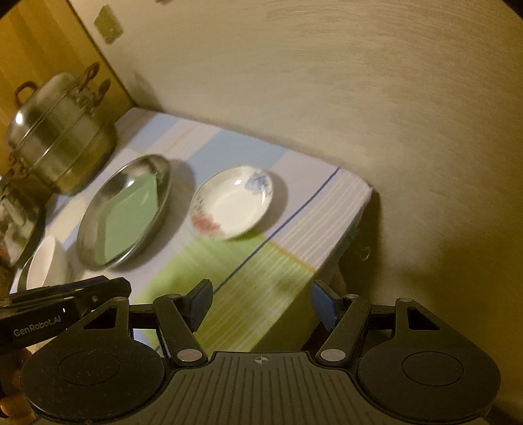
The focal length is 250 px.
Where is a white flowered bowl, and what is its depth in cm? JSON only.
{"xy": [229, 204], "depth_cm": 30.3}
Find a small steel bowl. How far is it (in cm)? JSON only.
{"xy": [149, 164], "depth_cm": 37.3}
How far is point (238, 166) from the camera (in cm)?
30.8
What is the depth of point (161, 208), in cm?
29.5
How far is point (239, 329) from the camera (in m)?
0.222
